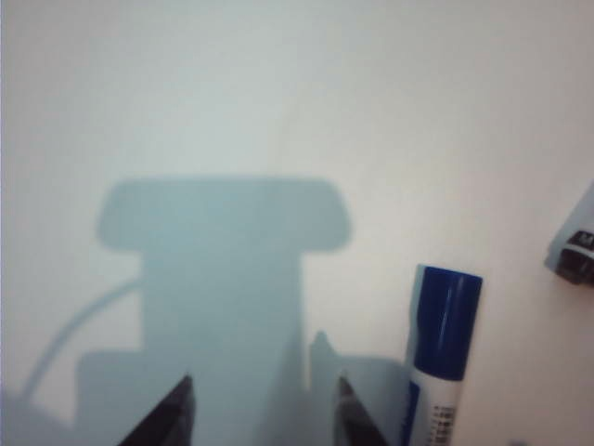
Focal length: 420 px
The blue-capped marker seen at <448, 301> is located 6.1 cm from the end effector's fingertips.
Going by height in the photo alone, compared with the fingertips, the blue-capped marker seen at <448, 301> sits higher.
